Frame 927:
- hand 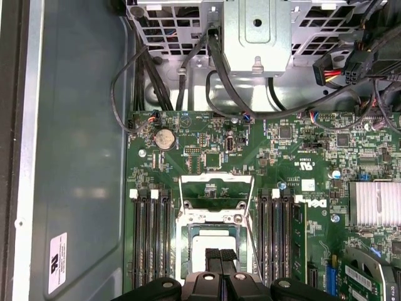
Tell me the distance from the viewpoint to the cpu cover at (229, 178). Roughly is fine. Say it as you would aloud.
twenty-five centimetres
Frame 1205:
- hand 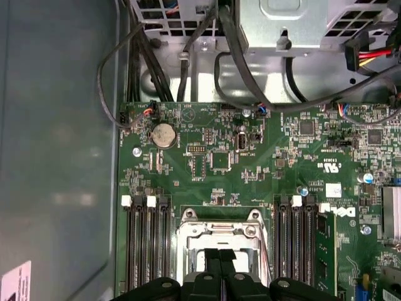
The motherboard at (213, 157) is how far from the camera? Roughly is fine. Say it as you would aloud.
twenty-one centimetres
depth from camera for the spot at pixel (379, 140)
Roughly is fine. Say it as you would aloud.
twenty-one centimetres
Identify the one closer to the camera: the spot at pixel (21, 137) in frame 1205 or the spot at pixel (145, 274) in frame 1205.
the spot at pixel (21, 137) in frame 1205
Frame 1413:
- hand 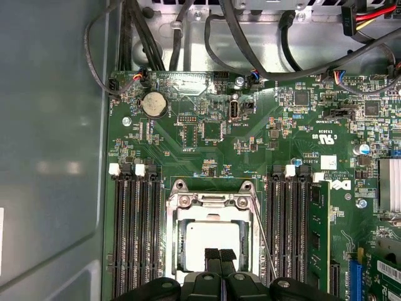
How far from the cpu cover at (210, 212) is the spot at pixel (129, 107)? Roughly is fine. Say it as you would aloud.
eleven centimetres
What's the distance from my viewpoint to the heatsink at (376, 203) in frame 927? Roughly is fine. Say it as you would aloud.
twenty-four centimetres
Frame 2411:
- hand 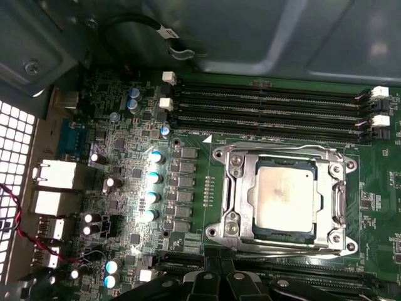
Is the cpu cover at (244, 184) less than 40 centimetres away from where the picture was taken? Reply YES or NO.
YES
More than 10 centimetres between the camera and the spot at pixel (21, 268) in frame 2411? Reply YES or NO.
YES
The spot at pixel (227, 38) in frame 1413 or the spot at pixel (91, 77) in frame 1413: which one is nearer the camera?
the spot at pixel (91, 77) in frame 1413
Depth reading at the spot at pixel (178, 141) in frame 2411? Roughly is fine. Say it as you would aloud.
eighteen centimetres
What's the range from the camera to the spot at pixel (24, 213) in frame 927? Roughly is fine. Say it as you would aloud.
eleven centimetres
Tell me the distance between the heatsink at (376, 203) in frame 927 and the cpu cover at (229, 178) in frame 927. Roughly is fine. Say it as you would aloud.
fourteen centimetres
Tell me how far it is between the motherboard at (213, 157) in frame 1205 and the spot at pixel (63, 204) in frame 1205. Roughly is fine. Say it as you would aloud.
twelve centimetres
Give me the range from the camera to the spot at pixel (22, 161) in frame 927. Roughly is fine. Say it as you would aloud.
eleven centimetres
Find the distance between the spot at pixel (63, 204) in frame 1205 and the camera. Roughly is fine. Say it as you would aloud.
fourteen centimetres
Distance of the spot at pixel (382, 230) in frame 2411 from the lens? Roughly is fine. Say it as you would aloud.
seventeen centimetres
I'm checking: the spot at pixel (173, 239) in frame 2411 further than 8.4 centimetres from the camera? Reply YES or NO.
YES
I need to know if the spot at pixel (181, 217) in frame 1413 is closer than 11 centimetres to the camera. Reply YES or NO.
NO
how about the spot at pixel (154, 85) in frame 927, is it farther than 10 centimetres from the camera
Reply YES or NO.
YES
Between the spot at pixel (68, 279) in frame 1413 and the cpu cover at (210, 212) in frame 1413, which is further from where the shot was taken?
the cpu cover at (210, 212) in frame 1413
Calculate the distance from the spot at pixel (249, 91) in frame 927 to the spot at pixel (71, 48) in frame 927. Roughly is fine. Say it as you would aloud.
eighteen centimetres
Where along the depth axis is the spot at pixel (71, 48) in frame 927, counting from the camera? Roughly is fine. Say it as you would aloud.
sixteen centimetres
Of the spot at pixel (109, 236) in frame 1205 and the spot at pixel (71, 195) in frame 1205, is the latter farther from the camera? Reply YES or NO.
NO
